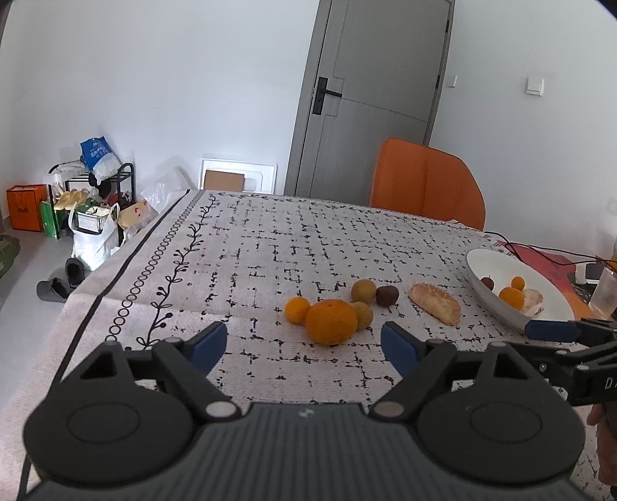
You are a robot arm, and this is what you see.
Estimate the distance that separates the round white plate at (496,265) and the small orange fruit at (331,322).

It's about 34.3 centimeters.

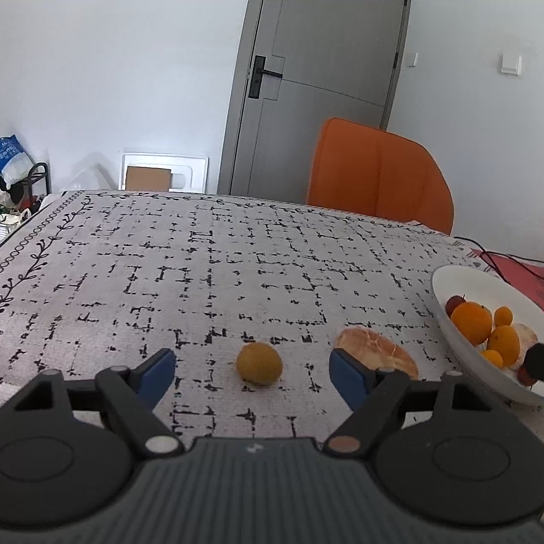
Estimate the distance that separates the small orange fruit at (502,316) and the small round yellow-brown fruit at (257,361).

It's about 28.3 centimeters.

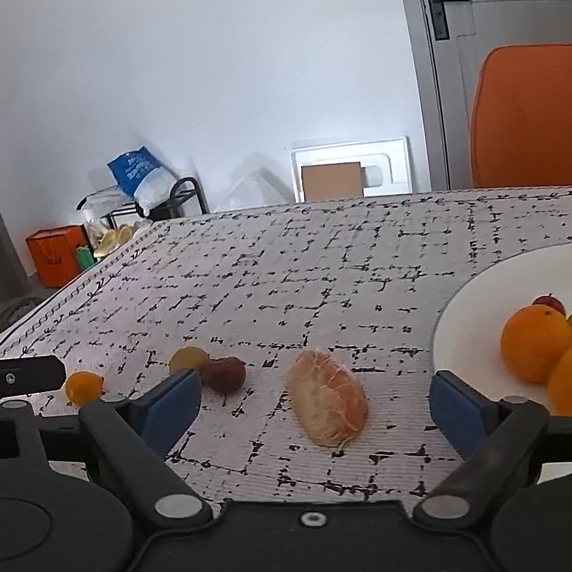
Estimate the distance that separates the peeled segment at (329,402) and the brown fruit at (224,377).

It's about 7.1 centimeters.

